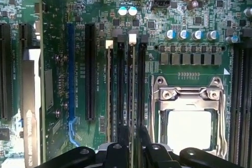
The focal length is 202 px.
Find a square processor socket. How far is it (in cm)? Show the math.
Location: (189, 122)
Opposite edges: (159, 116), (224, 117)
Apparent size = √((224 − 159)² + (117 − 116)²) = 65 px
Actual size ≈ 6.6 cm
Distance = focal length × actual size ÷ apparent size = 202 × 6.6 ÷ 65 = 20.5 cm
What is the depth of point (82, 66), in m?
0.195
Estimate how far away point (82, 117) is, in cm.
19.8
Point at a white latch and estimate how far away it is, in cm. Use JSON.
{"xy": [133, 38], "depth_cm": 17.5}
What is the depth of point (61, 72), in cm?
16.1
